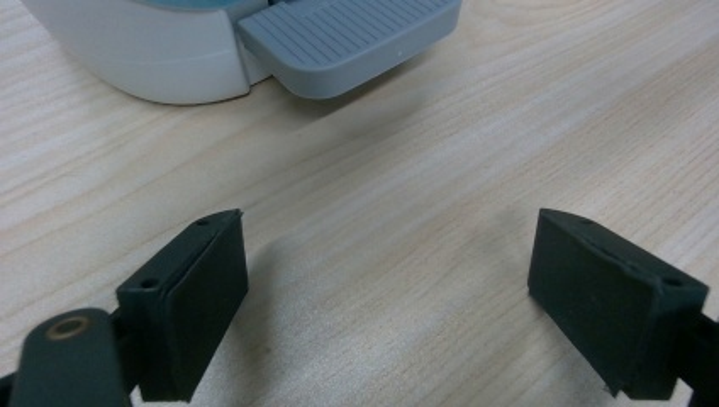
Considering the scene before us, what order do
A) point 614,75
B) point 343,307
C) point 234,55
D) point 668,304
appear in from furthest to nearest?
point 614,75
point 234,55
point 343,307
point 668,304

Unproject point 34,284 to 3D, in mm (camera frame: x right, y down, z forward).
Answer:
(-93, 23, 104)

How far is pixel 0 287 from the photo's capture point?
0.103 m

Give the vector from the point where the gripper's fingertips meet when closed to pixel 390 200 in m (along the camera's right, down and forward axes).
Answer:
(0.000, -0.008, 0.006)

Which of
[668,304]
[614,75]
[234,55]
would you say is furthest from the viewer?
[614,75]

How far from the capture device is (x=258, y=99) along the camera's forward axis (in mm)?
140

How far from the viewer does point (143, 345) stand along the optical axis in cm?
6.0

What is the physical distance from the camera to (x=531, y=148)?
0.427 ft

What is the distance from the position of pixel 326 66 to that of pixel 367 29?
0.020m

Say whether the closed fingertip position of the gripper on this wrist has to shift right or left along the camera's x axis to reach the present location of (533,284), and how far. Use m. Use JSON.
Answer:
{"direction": "right", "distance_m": 0.038}

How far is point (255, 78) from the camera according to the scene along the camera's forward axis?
13.7 centimetres

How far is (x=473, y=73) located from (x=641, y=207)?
7.6 centimetres

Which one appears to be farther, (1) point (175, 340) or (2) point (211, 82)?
(2) point (211, 82)

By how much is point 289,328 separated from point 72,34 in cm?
11.7

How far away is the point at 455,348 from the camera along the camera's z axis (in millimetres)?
98

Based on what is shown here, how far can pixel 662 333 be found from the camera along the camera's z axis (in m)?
0.061

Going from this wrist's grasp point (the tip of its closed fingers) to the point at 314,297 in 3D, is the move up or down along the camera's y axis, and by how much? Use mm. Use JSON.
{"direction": "down", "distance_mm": 19}

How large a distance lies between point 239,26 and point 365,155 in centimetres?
5.7

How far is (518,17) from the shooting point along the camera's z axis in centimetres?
16.6

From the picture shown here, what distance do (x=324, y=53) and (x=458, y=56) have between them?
70 millimetres

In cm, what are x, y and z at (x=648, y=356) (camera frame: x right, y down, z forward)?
(5.0, 2.6, 6.3)

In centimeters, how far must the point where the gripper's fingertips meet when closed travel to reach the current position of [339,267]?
2.0

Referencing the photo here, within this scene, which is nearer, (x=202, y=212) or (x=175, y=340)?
(x=175, y=340)

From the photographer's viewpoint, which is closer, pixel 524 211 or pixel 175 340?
pixel 175 340

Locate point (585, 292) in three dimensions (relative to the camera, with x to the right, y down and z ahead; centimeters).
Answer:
(4.5, 1.8, 7.4)

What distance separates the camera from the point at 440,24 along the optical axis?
0.392ft

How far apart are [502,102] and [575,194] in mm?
44
